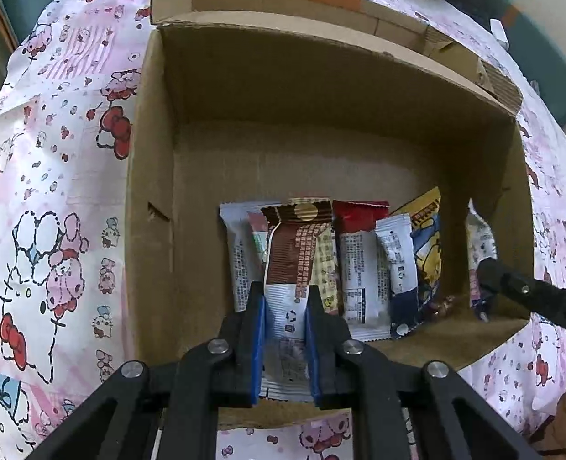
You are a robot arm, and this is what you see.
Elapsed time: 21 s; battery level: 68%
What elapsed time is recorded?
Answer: 21 s
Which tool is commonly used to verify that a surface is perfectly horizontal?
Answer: A spirit level
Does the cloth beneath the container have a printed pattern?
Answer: Yes, it does.
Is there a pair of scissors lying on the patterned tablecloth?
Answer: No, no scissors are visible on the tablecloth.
Is distance camera to point x=163, y=89 smaller than 3 inches?
Answer: No
Do you think point x=332, y=299 or point x=234, y=367 is closer to the camera?
Answer: point x=234, y=367
closer one? the open cardboard box at x=152, y=184 / point x=370, y=88
Answer: open cardboard box at x=152, y=184
I need the actual distance from point x=163, y=89 to the open cardboard box at x=152, y=184, not the on-screen one. [inches] Just the number.
Answer: 2.1
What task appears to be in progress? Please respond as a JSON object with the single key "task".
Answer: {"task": "moving a wrapped packet into or out of a cardboard box with a gripper"}
